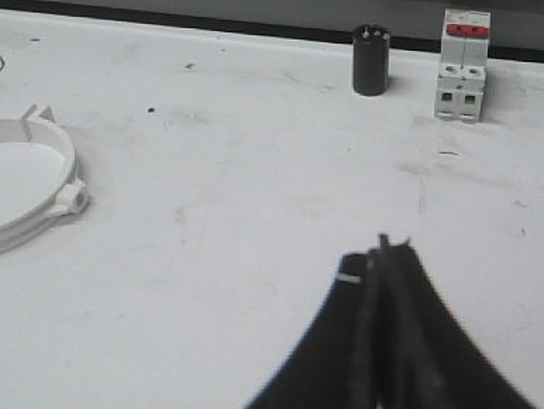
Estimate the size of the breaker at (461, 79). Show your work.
Physical size ≈ 8.4 cm
Opposite edges: (457, 119), (468, 10)
Size in pixels = sqrt((468 - 457)^2 + (119 - 10)^2) = 110 px
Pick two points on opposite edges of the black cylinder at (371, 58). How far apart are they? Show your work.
Physical size ≈ 5.6 cm
Opposite edges: (371, 26), (371, 95)
Size in pixels = 95 - 26 = 69 px
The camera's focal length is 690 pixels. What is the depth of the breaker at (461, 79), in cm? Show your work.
Distance from the camera = focal length * physical size / size in pixels = 690 * 8.4 / 110 = 52.7 cm
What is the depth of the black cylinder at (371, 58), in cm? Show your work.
Distance from the camera = focal length * physical size / size in pixels = 690 * 5.6 / 69 = 56.0 cm
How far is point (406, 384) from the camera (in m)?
0.076
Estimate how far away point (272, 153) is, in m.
0.505
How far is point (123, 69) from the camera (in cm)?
58.5
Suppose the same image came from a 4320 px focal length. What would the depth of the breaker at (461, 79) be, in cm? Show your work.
Distance from the camera = focal length * physical size / size in pixels = 4320 * 8.4 / 110 = 329.9 cm
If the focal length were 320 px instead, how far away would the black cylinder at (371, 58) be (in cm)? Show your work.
Distance from the camera = focal length * physical size / size in pixels = 320 * 5.6 / 69 = 26.0 cm
